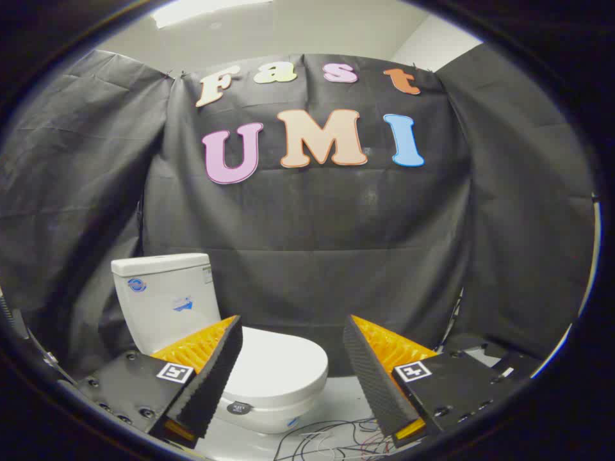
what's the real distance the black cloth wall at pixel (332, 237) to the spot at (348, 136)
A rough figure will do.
~48 cm
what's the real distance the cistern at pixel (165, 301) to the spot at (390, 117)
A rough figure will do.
~119 cm
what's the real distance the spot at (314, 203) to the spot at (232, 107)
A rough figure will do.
~68 cm
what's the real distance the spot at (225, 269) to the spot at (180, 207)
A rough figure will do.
~39 cm
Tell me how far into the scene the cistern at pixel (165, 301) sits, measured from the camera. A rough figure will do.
~49 cm
